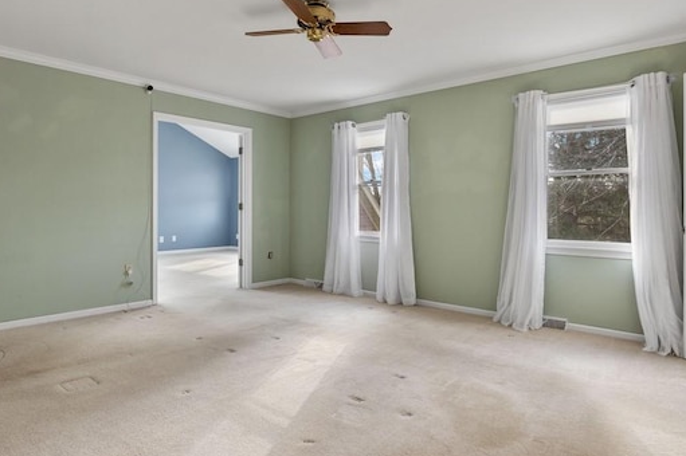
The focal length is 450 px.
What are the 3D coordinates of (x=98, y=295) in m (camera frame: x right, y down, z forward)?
(-2.54, 0.70, 4.59)

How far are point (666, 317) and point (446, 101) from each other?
289 centimetres

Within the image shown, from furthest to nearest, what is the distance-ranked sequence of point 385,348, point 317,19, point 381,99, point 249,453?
point 381,99 > point 385,348 > point 317,19 > point 249,453

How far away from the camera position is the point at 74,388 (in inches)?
108

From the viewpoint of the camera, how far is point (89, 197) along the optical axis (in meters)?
4.50

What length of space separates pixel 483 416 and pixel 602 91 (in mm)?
3103

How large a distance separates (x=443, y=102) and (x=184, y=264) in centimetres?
590

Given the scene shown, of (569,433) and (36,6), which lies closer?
(569,433)

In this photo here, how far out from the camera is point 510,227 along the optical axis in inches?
172

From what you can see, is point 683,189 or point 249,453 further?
point 683,189

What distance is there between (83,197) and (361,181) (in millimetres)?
3220

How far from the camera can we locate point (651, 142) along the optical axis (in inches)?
142

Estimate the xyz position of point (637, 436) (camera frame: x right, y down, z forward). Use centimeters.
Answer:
(145, 103, 223)

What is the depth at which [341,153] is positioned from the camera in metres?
5.77

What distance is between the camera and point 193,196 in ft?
35.4

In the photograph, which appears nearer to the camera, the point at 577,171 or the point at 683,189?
the point at 683,189

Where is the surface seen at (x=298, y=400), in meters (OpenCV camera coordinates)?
(-0.26, 1.00, 2.59)

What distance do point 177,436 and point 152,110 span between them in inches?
154

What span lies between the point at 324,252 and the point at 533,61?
3.47 metres

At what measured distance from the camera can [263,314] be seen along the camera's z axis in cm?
465

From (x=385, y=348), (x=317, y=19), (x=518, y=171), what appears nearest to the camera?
(x=317, y=19)

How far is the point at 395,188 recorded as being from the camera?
17.2 ft

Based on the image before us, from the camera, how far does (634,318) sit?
384 centimetres
